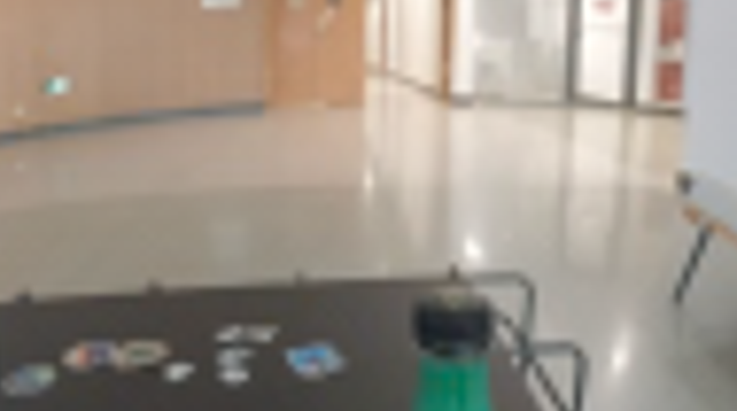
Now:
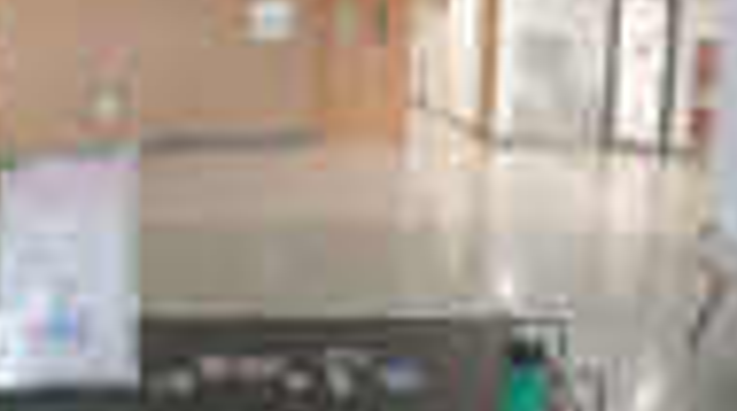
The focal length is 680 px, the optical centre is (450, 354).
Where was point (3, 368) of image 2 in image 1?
out of view
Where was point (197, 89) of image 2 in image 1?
[147, 62]
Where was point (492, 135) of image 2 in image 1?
[452, 95]
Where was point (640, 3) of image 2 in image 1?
out of view
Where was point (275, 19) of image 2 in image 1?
out of view
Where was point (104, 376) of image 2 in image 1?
out of view
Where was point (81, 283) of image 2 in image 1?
out of view
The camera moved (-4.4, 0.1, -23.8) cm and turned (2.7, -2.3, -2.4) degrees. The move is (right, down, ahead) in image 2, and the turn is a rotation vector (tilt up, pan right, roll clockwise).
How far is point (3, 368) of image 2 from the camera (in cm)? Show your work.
Same point in image 1: out of view, so can't triangulate
Depth by eye ~ 81.1 cm
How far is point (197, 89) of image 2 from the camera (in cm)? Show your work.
Same point in image 1: (147, 62)
Lens distortion: too large to triangulate
Depth by eye ~ 648.7 cm
